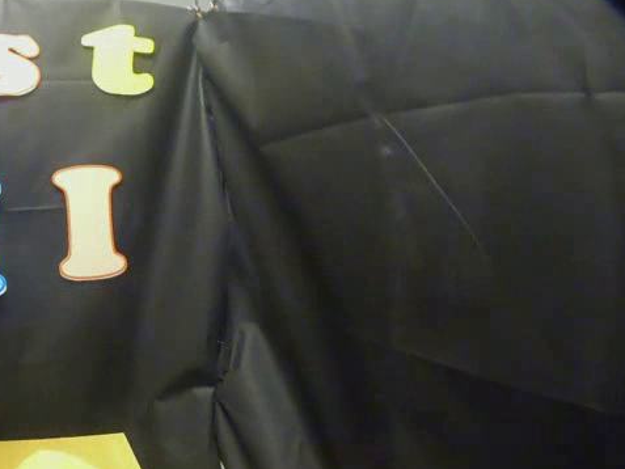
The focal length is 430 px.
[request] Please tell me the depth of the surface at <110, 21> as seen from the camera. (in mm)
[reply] 931 mm
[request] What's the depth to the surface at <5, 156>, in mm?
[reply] 703 mm
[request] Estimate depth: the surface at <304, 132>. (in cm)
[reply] 73.6 cm
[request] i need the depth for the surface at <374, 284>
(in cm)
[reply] 63.4 cm
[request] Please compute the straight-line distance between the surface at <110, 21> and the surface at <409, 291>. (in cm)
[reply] 103.4 cm
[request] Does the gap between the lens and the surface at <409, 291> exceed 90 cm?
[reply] no
